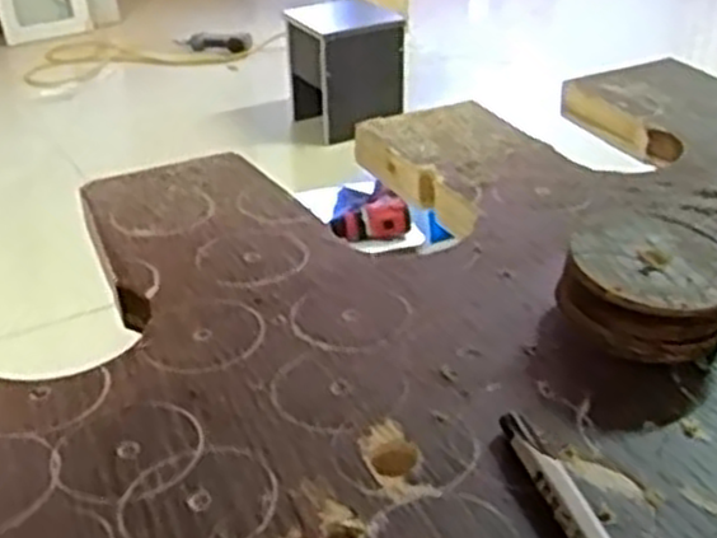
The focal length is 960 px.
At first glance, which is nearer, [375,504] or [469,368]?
[375,504]

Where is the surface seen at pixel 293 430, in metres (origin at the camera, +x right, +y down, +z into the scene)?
(-0.016, 0.039, 0.235)

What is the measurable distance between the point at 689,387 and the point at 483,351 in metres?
0.055

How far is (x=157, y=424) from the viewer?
0.240 meters

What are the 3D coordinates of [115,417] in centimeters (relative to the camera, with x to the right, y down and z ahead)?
(-6.0, 3.7, 24.3)

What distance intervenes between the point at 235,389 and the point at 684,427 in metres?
0.113

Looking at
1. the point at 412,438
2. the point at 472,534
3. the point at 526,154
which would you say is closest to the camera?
the point at 472,534

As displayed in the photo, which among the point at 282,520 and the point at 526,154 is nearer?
the point at 282,520

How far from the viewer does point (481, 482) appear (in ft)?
0.705

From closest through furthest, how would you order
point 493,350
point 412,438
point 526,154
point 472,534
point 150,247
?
1. point 472,534
2. point 412,438
3. point 493,350
4. point 150,247
5. point 526,154

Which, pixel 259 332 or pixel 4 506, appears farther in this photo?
pixel 259 332

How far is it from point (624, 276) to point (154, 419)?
4.95 inches

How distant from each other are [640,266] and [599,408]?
0.139 feet

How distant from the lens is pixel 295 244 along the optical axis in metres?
0.315

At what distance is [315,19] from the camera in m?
2.896

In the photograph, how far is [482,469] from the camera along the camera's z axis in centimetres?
21.8

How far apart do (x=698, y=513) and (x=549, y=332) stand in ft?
0.233

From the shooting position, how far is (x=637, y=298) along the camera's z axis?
0.789 ft

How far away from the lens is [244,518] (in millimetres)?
210

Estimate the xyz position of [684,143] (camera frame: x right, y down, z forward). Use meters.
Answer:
(0.129, -0.050, 0.371)

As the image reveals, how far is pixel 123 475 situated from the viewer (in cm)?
22.5

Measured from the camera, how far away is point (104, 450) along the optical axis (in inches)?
9.13

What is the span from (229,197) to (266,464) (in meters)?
0.143
